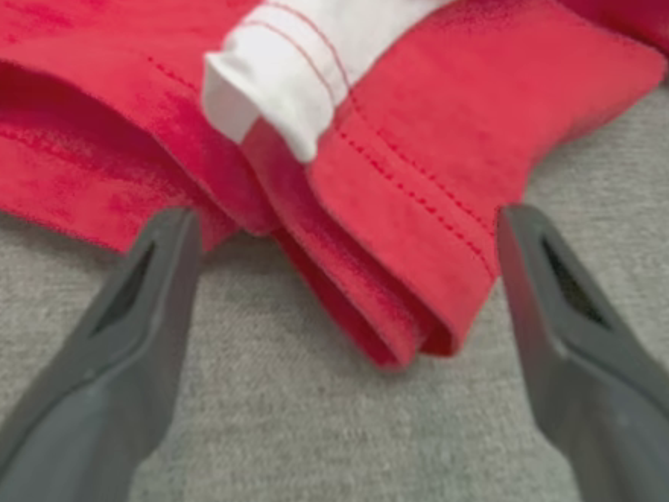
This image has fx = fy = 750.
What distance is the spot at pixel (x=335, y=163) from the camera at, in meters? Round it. 0.12 m
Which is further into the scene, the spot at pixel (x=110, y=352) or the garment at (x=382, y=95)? the garment at (x=382, y=95)
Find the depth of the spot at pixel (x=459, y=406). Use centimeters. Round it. 14 cm
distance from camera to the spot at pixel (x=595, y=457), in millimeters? 74 mm
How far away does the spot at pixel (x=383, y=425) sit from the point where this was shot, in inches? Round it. 5 in
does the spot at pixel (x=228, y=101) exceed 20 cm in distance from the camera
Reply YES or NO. NO
